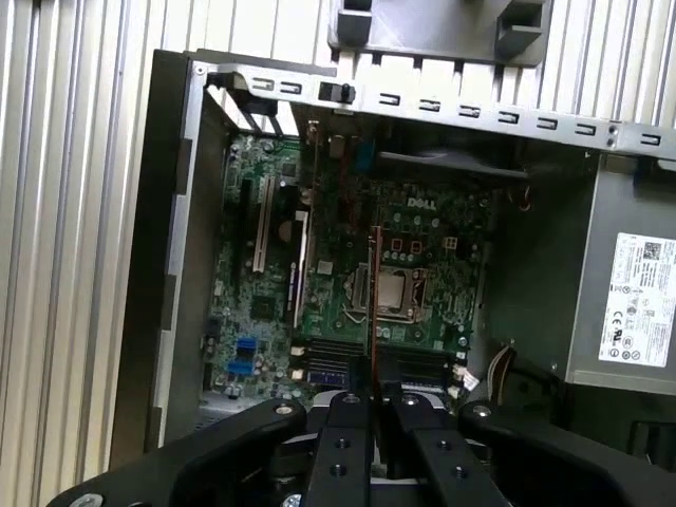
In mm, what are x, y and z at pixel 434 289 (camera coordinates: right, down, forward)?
(90, 30, 393)

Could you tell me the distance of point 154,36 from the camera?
1.261ft

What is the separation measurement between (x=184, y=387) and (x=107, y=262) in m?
0.155

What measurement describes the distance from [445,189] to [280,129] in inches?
6.27

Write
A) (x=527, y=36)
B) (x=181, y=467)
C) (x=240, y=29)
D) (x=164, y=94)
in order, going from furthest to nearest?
(x=240, y=29)
(x=527, y=36)
(x=164, y=94)
(x=181, y=467)

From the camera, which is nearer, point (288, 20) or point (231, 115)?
point (231, 115)

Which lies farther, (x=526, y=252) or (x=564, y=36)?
(x=564, y=36)

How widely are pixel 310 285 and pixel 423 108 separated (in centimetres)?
20.8

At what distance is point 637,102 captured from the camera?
0.395m

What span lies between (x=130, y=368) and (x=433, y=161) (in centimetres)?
21.0

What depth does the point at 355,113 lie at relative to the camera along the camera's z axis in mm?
239

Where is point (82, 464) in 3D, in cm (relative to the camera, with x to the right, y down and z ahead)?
(-25.0, 20.2, 40.4)

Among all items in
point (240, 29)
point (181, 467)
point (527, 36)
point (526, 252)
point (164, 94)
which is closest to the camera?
point (181, 467)

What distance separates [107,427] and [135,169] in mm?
252

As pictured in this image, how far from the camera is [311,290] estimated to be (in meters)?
0.391

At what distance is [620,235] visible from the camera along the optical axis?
0.249m

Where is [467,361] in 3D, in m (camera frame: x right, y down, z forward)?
(0.118, 0.096, 0.383)

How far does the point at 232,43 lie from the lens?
386 mm

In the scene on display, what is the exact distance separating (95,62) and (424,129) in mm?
328

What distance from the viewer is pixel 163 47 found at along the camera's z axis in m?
0.385

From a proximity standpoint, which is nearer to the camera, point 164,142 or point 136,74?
point 164,142

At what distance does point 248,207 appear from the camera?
38.0 centimetres

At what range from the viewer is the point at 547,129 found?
0.229m
